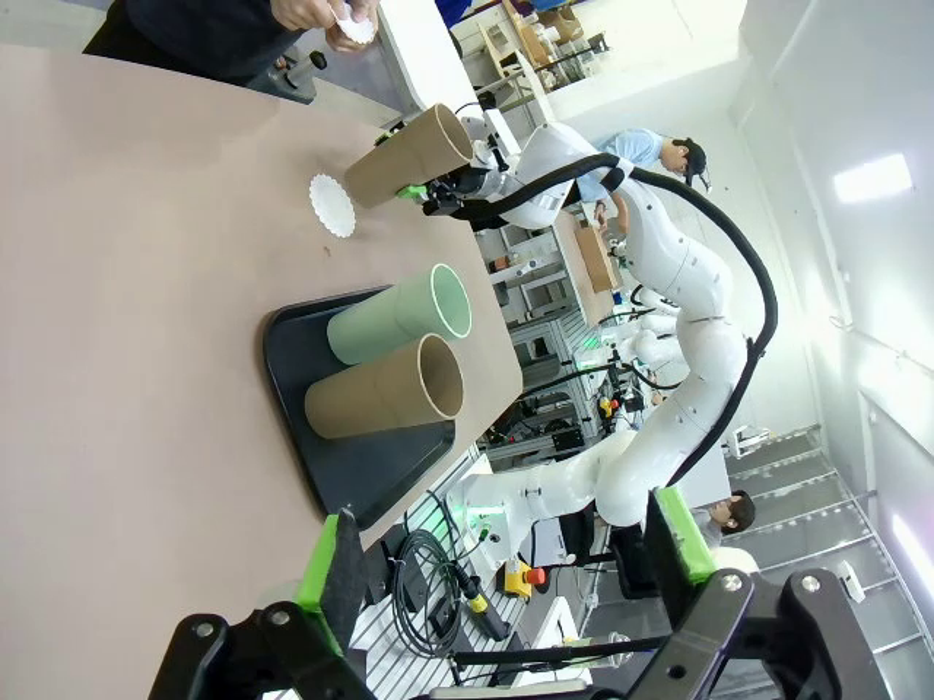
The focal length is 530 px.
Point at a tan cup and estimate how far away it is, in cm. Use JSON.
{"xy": [410, 387], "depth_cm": 48.7}
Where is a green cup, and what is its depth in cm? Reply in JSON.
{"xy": [429, 302], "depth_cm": 55.3}
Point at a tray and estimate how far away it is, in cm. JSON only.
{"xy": [361, 473], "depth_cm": 61.4}
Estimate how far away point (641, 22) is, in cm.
438.5
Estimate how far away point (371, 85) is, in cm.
283.7
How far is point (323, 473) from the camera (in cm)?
55.7
